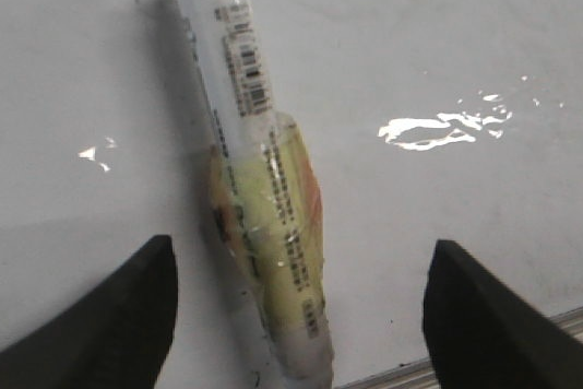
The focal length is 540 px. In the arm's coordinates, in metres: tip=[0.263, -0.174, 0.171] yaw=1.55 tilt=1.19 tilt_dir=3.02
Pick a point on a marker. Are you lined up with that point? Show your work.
Marker: pixel (265, 192)
Going straight down, the gripper lands at: (245, 386)
Gap right in the picture ≈ -0.009 m (measured parallel to the ground, though from here the point appears right of the landing spot)
Gap up in the picture ≈ 0.026 m
Picture right, in the arm's axes = (cos(yaw), sin(yaw)) = (cos(1.55), sin(1.55)) = (0.021, 1.000)
Picture up, in the arm's axes = (-sin(yaw), cos(yaw)) = (-1.000, 0.021)
Move = gap right × picture right + gap up × picture up = -0.009 × (0.021, 1.000) + 0.026 × (-1.000, 0.021) = (-0.026, -0.008) m
Target = tip + move = (0.263, -0.174) + (-0.026, -0.008) = (0.237, -0.182) m
Distance to move = √((-0.026)² + (-0.008)²) = 0.027 m
Lined up (within 0.02 m)? 0.027 ≥ 0.02, so no
